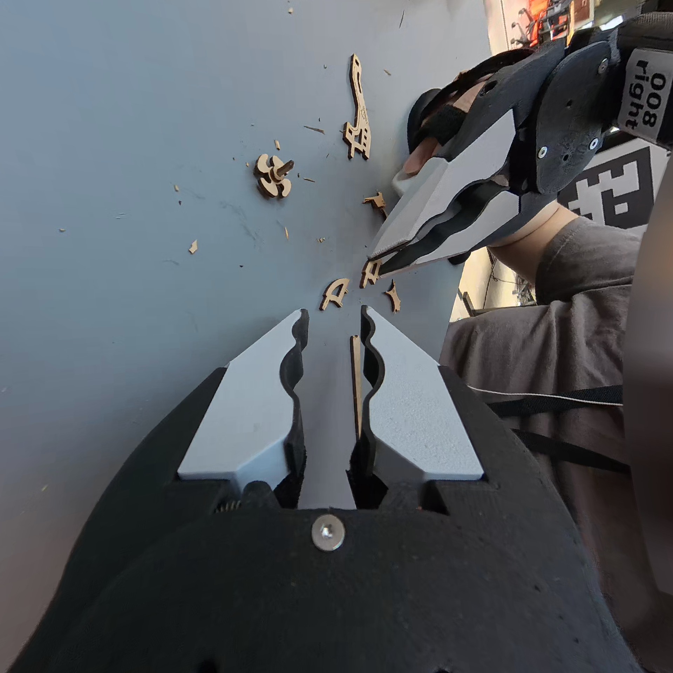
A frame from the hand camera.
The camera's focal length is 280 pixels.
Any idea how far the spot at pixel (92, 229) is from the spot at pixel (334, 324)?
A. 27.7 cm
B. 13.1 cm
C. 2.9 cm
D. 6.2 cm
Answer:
B
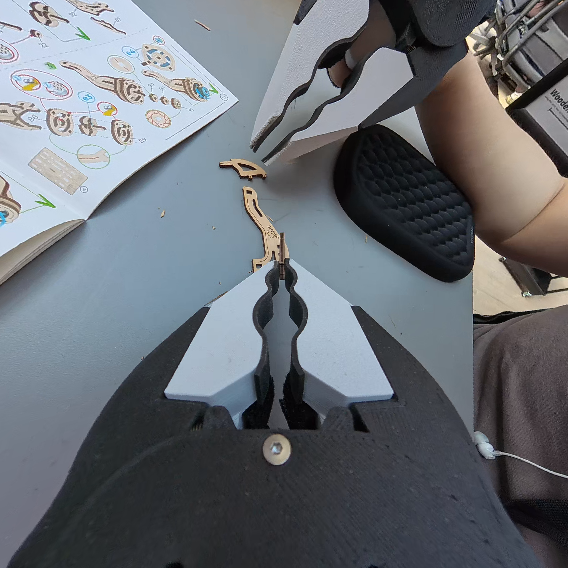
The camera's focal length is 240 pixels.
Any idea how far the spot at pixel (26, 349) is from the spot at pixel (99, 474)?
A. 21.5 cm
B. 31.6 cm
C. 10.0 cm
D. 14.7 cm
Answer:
C
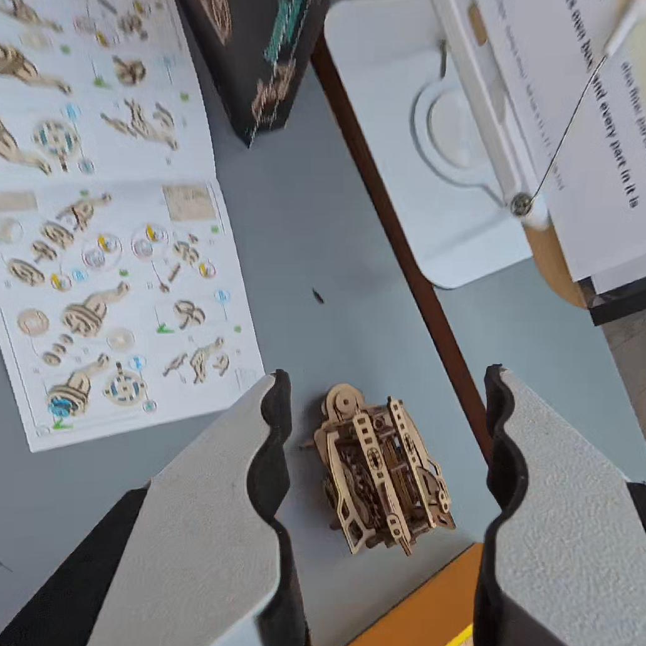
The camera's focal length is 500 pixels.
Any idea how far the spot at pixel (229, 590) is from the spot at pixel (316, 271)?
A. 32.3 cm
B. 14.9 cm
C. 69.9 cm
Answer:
A
